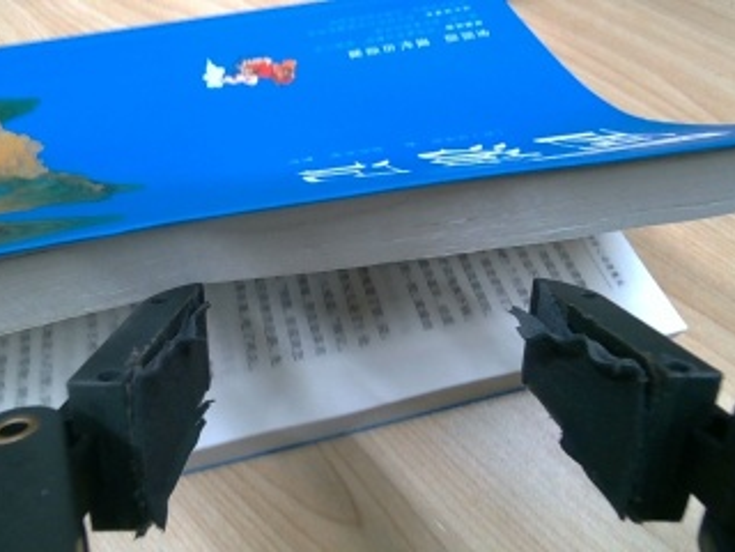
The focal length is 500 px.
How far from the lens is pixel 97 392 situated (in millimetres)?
62

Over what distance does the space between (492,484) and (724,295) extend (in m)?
0.111

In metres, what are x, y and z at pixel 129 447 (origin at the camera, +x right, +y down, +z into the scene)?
(-0.032, 0.023, 0.064)

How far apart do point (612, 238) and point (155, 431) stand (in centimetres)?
16.5

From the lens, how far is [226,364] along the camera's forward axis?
146mm

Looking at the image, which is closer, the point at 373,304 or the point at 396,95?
the point at 373,304

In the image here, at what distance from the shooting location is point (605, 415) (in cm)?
7.8

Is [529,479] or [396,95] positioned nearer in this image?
[529,479]

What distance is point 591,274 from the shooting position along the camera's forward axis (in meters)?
0.173

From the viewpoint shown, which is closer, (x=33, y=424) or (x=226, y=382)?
(x=33, y=424)

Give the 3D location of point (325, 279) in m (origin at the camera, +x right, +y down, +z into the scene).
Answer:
(-0.014, 0.001, 0.160)

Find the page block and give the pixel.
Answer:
[240, 127]

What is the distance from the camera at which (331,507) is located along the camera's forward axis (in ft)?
0.466

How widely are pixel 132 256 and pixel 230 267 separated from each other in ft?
0.061

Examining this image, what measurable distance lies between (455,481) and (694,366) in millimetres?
94

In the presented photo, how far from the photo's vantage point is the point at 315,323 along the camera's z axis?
153 mm

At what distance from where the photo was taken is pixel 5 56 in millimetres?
213

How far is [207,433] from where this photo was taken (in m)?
0.137
